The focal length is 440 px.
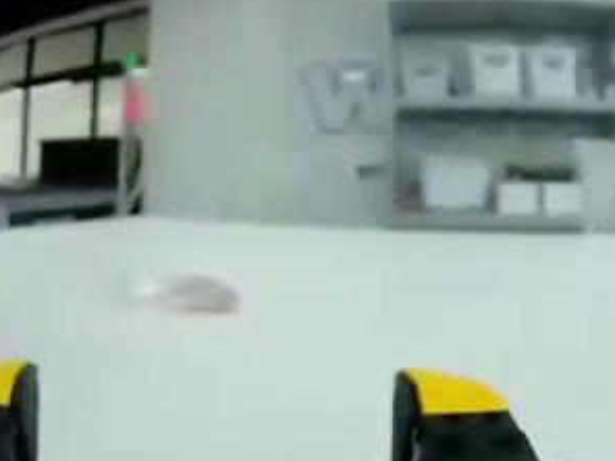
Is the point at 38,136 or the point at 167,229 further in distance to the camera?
the point at 38,136

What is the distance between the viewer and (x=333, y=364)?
1.062 feet

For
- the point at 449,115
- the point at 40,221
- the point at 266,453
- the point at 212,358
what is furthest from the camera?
the point at 449,115

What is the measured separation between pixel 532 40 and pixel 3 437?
298.0 centimetres

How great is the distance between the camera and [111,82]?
360.7cm

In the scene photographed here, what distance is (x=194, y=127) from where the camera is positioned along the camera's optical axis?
9.166 feet

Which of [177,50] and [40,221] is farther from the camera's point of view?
[177,50]

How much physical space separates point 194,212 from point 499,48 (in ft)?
6.91

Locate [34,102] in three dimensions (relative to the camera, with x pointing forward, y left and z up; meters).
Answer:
(3.807, 2.808, 1.299)

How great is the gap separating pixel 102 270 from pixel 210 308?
8.60 inches

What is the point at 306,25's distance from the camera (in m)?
2.75

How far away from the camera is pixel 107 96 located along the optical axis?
3.63 metres

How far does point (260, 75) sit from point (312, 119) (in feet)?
1.47

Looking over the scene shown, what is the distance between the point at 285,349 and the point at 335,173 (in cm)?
121.3

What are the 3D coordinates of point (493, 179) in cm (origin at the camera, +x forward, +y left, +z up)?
(260.2, -118.4, 27.8)

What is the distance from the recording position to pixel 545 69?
6.165 ft

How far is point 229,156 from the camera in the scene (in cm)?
277.6

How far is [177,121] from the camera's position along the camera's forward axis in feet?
9.22

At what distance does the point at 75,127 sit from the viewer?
3.73 metres

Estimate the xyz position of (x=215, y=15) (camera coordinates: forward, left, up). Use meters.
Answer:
(2.674, 0.580, 1.445)

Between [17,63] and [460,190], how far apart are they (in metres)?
4.45

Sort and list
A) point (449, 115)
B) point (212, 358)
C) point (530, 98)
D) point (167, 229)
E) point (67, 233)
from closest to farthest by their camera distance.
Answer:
point (212, 358) → point (67, 233) → point (167, 229) → point (530, 98) → point (449, 115)

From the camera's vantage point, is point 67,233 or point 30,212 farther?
point 30,212
